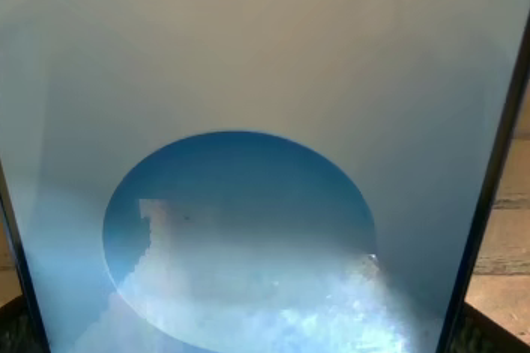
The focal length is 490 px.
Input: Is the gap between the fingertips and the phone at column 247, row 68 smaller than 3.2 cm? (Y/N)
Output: N
